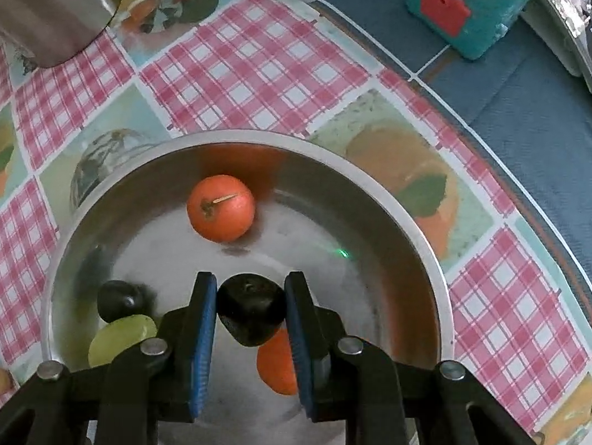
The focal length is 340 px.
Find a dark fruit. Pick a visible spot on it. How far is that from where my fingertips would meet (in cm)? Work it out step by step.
Where the fingertips would meet: pixel (249, 289), depth ~ 12.9 cm
Dark fruit: pixel (249, 300), depth ~ 10.9 cm
Ahead = object depth - fingertip depth = 10.9 - 12.9 = -2.0 cm
Right of the fingertips ~ 0.0 cm
Down from the fingertips ~ -0.2 cm
Total distance = sqrt(ahead**2 + right**2 + down**2) = sqrt((-2.0)**2 + 0.0**2 + (-0.2)**2) = 2.0 cm
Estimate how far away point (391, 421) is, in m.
0.05
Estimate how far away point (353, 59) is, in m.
0.20
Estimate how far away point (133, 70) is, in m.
0.25
